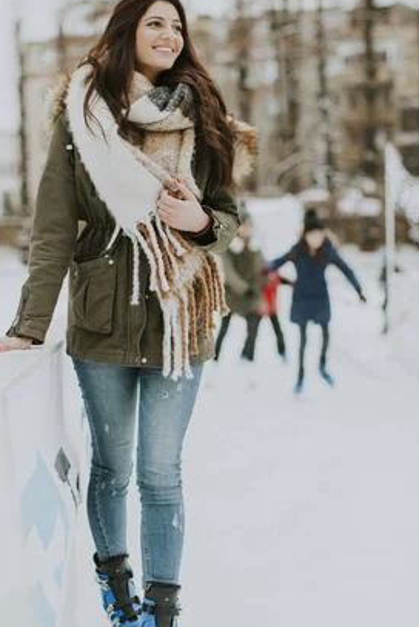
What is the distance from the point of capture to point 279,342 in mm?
8890

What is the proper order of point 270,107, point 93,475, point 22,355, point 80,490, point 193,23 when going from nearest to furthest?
point 22,355
point 93,475
point 80,490
point 193,23
point 270,107

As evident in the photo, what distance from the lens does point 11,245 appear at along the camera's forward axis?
3601 cm

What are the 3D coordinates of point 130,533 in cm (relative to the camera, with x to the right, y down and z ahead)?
(-31, 86, 345)

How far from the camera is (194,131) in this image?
2195 mm

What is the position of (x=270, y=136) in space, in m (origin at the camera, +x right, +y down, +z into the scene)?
(2.31, -6.71, 33.51)

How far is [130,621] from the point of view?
2.35 metres

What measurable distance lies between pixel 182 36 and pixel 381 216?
71.3 ft

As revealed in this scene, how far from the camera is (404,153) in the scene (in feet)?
115

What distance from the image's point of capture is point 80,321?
218 cm

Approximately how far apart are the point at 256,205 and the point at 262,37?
8.18m

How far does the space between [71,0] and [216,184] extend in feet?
75.1

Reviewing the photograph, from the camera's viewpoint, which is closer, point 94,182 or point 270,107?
point 94,182

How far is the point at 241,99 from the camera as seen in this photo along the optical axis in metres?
28.3

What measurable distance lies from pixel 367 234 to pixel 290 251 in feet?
66.0

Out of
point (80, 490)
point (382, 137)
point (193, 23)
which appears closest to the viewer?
point (80, 490)

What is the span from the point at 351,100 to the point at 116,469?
98.0ft

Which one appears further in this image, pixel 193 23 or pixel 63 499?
pixel 193 23

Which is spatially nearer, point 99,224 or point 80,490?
point 99,224

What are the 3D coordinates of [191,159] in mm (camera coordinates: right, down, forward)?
(-44, -382, 2196)

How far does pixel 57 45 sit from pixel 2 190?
43.5 meters

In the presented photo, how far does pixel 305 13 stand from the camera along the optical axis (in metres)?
25.4

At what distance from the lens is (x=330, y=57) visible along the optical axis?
25715 mm
